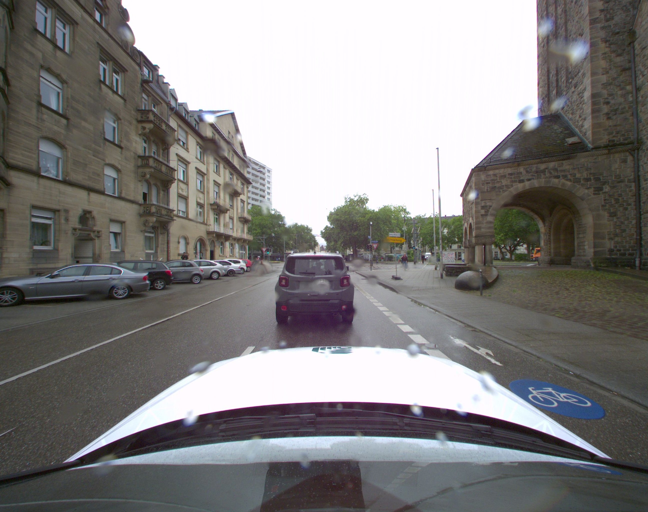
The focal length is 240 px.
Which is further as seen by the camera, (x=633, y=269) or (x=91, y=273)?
(x=633, y=269)

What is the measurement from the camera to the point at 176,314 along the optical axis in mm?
6930

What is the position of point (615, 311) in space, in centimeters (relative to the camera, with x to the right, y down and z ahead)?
(696, 137, 589)

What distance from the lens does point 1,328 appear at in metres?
5.83

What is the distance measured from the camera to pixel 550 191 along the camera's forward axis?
1515 centimetres

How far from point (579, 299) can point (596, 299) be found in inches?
13.5

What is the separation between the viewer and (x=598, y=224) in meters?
12.9

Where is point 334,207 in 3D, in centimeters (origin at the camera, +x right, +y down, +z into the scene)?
(185, -1469, 7679)

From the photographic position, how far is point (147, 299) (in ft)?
33.6

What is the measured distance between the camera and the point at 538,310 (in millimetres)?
6496

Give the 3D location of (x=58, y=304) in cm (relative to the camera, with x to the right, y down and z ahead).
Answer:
(-941, 172, 844)

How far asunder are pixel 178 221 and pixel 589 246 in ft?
102

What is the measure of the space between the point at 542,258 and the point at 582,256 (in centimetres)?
540

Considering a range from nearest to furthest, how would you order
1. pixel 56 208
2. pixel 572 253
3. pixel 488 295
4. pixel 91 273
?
1. pixel 488 295
2. pixel 91 273
3. pixel 56 208
4. pixel 572 253

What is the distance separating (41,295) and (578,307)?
16.7 meters

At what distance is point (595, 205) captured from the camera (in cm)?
1291

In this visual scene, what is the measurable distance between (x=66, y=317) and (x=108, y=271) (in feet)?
9.60

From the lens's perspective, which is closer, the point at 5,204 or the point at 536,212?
the point at 5,204

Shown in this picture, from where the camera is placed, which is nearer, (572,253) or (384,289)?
(384,289)

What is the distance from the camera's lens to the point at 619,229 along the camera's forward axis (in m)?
12.5

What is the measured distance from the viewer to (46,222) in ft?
41.6

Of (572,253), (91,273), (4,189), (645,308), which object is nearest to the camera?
(645,308)

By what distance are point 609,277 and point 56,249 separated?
26947mm
